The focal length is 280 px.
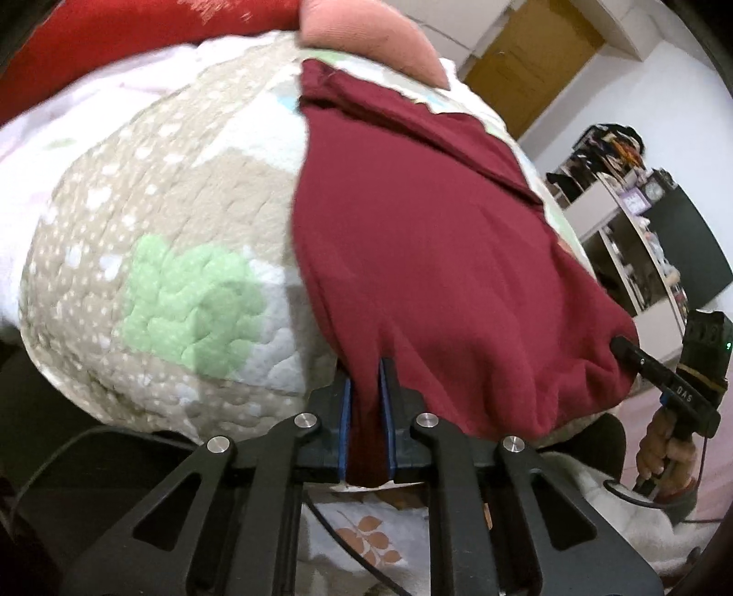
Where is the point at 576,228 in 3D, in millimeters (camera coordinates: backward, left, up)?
(-1405, -1379, 475)

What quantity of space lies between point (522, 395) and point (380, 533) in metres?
0.24

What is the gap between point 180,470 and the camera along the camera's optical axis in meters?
0.05

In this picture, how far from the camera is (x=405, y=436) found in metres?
0.07

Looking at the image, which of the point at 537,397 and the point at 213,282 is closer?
the point at 213,282

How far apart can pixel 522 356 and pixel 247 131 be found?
0.921 feet

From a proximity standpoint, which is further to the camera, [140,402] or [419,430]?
[140,402]

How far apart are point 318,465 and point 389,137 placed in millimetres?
303

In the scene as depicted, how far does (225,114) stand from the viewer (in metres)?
0.20

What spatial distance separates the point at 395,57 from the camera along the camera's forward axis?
1.578 ft

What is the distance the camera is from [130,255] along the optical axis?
4.38 inches

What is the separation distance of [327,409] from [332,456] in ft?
0.07

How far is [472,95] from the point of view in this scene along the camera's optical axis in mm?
849

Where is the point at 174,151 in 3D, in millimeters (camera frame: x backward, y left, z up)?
(-153, 138, 110)

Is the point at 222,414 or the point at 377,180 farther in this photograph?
the point at 377,180

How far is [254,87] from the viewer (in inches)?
9.78

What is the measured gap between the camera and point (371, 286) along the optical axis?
162 mm
